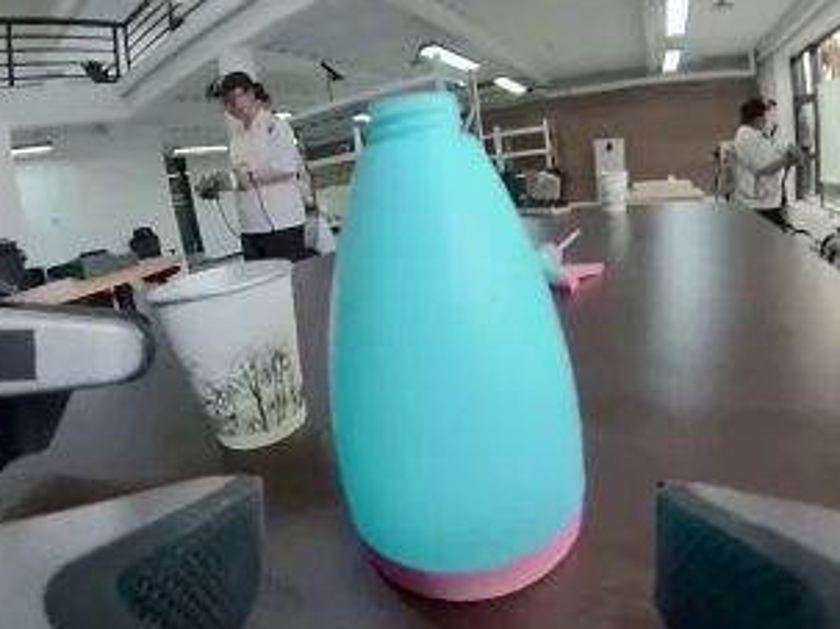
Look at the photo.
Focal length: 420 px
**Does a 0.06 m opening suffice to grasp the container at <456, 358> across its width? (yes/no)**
no

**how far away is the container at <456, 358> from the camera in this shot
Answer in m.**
0.114 m

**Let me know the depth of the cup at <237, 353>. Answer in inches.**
7.7 in

